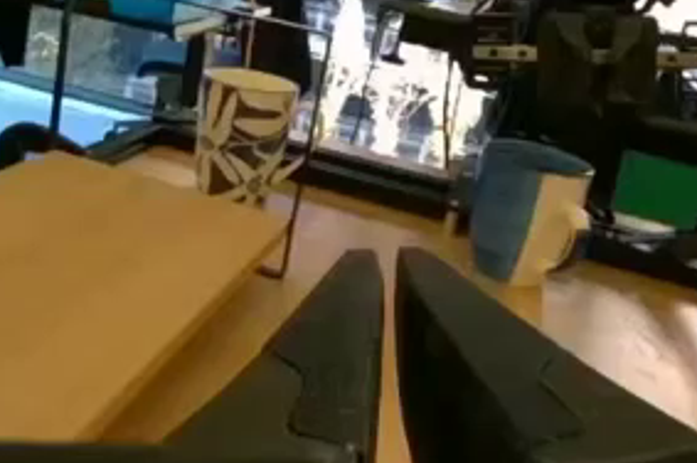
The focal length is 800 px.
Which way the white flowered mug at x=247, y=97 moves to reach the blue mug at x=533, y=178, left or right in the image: right.
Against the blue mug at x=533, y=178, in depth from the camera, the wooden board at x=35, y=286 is closer.
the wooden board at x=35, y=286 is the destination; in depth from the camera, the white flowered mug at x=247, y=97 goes closer
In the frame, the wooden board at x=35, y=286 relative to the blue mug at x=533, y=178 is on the left.
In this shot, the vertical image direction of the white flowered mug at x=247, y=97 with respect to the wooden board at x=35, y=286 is up.
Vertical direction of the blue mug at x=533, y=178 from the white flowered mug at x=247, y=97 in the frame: down
